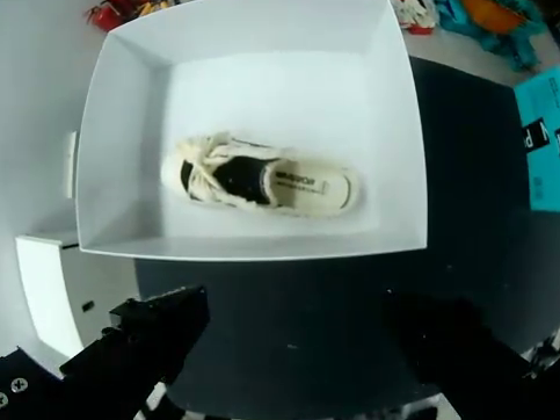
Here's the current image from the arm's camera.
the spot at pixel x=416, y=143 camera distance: 8 in
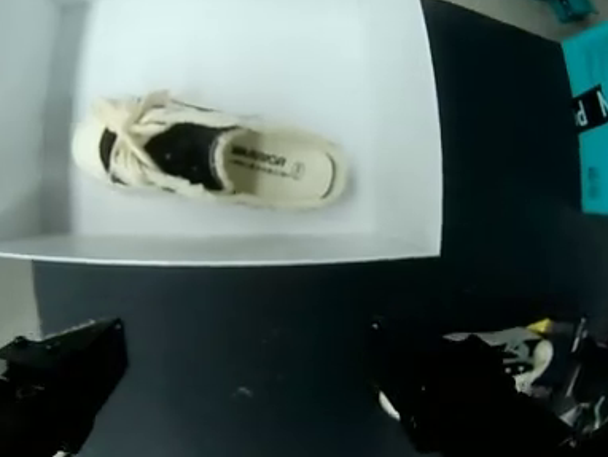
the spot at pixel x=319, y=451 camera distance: 15 in
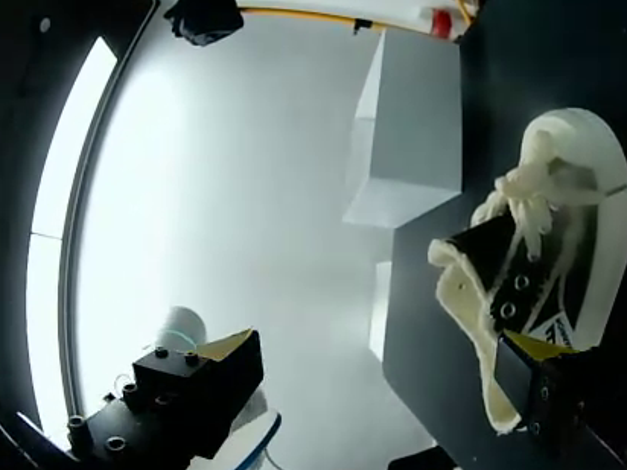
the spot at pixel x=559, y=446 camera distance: 2 in
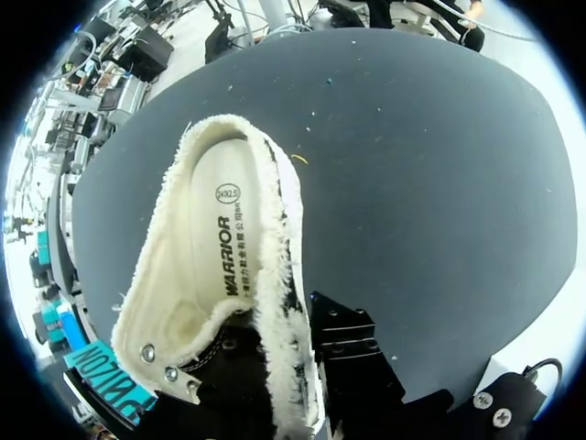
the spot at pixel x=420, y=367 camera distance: 4 in
